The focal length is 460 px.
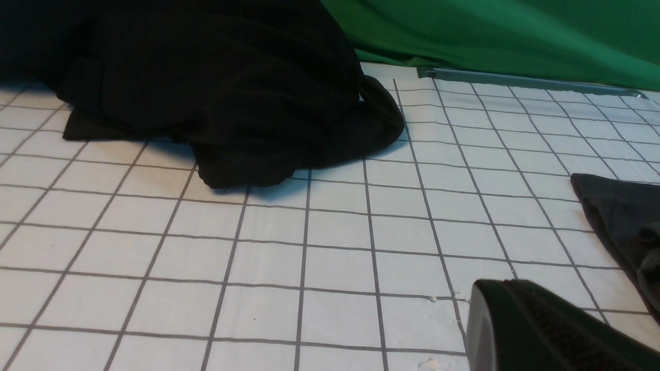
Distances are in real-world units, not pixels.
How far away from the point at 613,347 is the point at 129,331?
230 millimetres

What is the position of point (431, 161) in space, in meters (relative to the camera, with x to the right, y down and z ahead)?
(0.091, -0.027, 0.422)

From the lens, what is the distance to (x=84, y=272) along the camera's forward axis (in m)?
0.277

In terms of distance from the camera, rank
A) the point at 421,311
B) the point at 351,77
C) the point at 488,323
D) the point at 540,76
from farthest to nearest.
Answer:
the point at 540,76, the point at 351,77, the point at 421,311, the point at 488,323

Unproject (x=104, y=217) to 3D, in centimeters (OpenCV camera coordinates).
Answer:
(-15.4, 1.8, 31.7)

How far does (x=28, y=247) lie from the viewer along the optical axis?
0.288 metres

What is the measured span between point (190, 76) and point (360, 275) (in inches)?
8.10

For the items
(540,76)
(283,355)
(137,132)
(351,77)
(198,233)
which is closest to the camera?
(283,355)

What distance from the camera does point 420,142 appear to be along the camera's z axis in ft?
1.463

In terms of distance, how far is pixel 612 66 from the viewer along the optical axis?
0.603 meters

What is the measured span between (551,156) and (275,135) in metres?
0.274

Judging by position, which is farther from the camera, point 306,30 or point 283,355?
point 306,30

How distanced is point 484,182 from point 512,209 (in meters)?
0.039

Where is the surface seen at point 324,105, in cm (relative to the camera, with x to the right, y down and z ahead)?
(-0.7, -7.3, 39.7)

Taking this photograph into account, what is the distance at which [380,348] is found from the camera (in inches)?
10.04

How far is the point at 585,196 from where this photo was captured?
0.381 m

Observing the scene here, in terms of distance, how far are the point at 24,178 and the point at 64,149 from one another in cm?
4.4

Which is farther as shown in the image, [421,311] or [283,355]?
[421,311]

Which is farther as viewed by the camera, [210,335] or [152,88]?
[152,88]

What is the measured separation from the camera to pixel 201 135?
0.345m

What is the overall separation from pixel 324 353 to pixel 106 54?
30.2 centimetres

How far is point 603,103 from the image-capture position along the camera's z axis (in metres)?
0.567

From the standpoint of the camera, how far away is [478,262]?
319mm
